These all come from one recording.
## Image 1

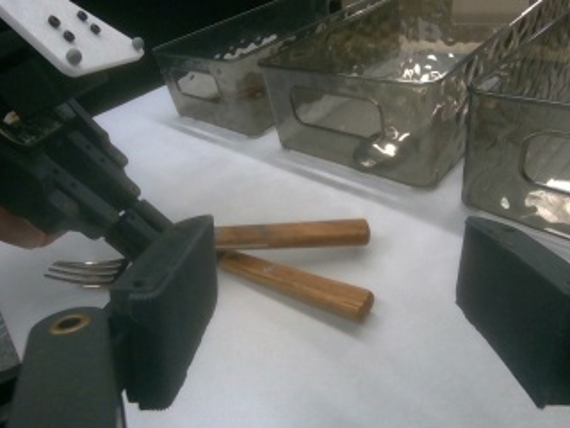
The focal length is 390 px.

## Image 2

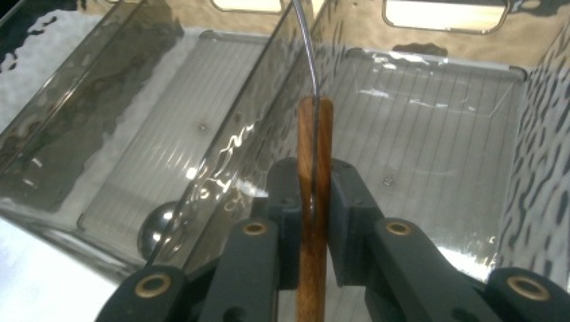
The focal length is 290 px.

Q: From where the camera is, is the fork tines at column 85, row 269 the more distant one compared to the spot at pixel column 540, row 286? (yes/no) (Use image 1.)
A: yes
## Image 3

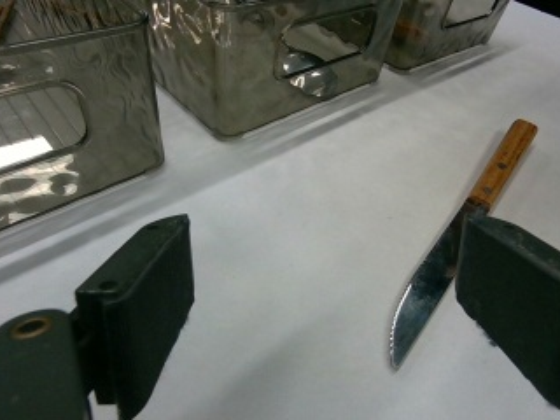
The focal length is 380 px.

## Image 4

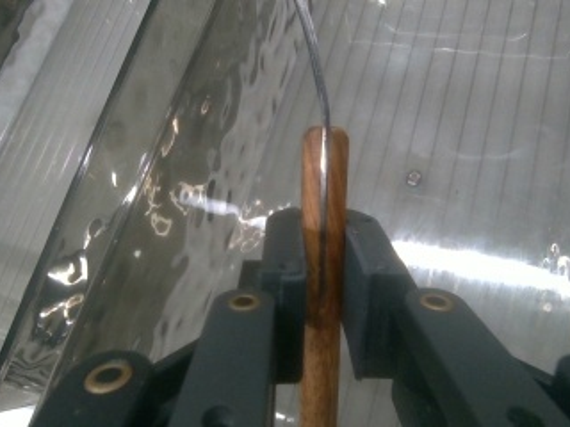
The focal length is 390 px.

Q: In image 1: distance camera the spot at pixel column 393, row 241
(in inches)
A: 9.2 inches
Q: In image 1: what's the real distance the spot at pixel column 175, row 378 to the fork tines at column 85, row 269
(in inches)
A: 8.8 inches
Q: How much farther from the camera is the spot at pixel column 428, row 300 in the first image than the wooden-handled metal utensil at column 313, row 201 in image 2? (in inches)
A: 4.2 inches
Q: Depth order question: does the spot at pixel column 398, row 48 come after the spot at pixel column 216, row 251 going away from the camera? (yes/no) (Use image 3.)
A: yes
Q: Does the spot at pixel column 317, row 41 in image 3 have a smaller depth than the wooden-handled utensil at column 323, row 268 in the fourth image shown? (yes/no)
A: no
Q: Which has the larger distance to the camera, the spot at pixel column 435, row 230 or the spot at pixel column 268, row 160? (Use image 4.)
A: the spot at pixel column 268, row 160
